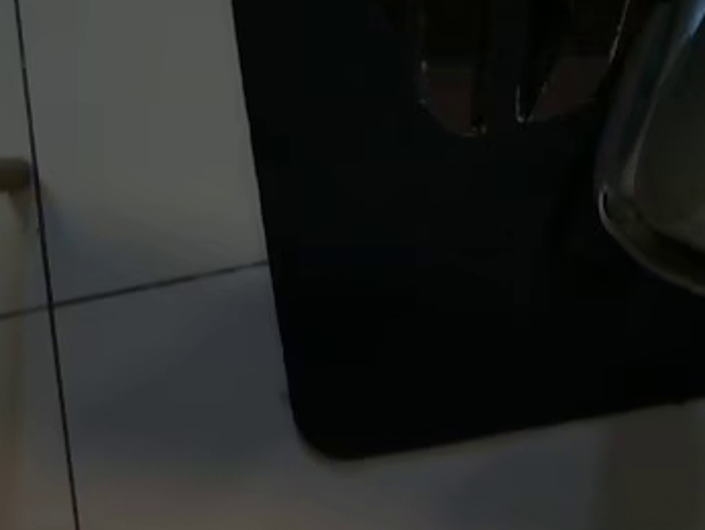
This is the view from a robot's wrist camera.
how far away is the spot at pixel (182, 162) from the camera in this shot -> 23.8 in
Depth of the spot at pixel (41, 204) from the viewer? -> 24.7 in
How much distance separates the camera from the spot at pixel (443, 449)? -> 21.9 in
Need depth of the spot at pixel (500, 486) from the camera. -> 21.6 in
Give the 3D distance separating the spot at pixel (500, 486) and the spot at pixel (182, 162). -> 12.7 in
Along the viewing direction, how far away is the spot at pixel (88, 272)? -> 24.3 in
